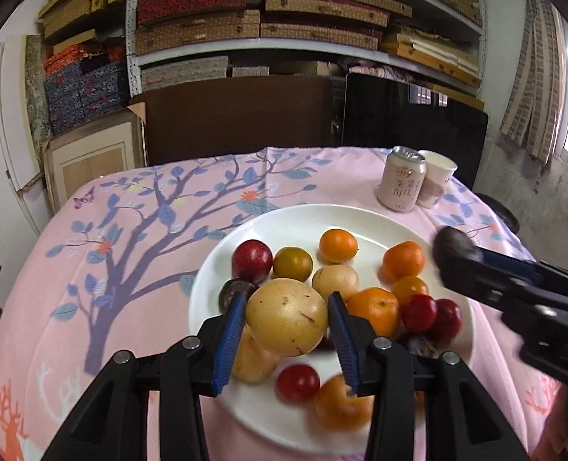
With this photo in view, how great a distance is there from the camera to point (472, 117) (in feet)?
3.009

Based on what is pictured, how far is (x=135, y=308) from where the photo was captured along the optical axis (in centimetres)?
19.6

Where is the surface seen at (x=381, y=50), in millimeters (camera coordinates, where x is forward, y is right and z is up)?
(830, 465, 874)

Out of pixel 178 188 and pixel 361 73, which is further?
pixel 361 73

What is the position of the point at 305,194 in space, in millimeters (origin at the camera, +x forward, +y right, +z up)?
(359, 33, 55)

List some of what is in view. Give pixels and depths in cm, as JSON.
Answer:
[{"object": "white plate", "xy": [313, 221], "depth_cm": 27.9}, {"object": "yellow fruit", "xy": [286, 322], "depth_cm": 10.3}]

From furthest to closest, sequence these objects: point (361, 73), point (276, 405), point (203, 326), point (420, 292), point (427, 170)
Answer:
point (361, 73) > point (427, 170) > point (420, 292) > point (276, 405) > point (203, 326)

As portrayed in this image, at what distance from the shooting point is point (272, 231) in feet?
0.855

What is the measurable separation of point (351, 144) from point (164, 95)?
844 millimetres

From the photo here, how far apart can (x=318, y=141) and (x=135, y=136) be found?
0.823 m

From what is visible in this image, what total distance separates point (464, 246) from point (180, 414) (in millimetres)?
147

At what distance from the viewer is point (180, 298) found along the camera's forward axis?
211mm

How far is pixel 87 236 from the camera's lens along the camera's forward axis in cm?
27.4

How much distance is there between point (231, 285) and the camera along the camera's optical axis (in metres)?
0.193

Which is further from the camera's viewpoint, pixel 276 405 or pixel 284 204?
pixel 284 204

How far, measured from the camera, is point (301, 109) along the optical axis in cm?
94.1

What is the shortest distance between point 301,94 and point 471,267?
101.5 centimetres

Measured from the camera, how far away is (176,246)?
26.5cm
